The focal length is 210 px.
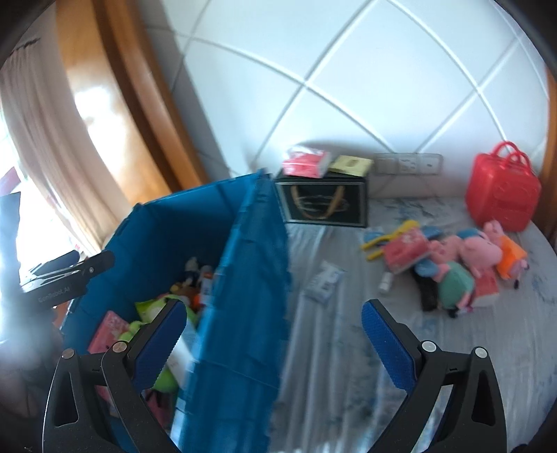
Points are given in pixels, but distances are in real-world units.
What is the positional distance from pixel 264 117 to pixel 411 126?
486 millimetres

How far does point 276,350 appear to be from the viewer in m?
0.315

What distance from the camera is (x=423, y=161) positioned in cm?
57.5

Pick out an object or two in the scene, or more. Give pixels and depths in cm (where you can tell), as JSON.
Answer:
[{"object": "red pack", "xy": [306, 164], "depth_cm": 56.1}, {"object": "white packet", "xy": [326, 281], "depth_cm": 53.1}, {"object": "pink pack", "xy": [404, 251], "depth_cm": 44.6}, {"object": "yellow box", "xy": [352, 166], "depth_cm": 56.9}, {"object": "yellow toy", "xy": [386, 237], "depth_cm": 56.2}, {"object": "red toy suitcase", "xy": [503, 188]}]

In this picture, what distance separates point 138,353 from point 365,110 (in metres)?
0.722

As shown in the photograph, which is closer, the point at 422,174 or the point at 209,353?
the point at 209,353

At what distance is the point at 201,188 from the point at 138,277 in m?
0.297

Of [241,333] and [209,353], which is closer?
[209,353]

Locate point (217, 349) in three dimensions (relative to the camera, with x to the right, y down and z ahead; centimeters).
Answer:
(-5.8, 11.3, 19.2)

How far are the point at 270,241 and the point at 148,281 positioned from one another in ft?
1.303

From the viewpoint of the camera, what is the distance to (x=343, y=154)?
66.0 cm

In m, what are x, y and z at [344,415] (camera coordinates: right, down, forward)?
(0.139, 0.353, 0.301)

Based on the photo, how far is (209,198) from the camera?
1.615 ft

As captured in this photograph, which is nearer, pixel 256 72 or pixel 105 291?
pixel 105 291

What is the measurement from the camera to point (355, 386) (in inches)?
13.39

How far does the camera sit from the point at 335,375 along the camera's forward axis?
372 mm

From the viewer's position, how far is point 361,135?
23.36 inches

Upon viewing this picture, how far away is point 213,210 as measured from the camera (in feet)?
1.686
